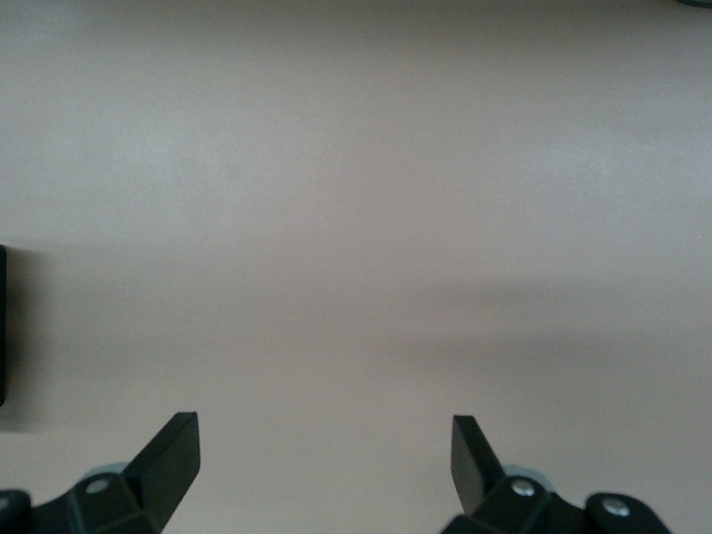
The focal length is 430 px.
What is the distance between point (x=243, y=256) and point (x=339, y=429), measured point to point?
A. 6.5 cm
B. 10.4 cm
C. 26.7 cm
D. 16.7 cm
C
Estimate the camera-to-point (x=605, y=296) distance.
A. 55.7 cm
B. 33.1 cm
A
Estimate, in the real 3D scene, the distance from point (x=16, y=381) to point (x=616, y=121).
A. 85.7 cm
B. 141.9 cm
A
